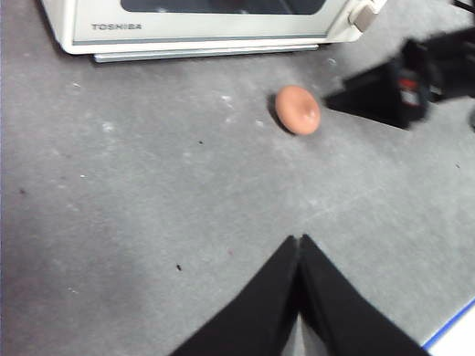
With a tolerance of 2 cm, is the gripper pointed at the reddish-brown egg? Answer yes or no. No
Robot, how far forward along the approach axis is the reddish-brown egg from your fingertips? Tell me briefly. Roughly 32.2 cm ahead of the tips.
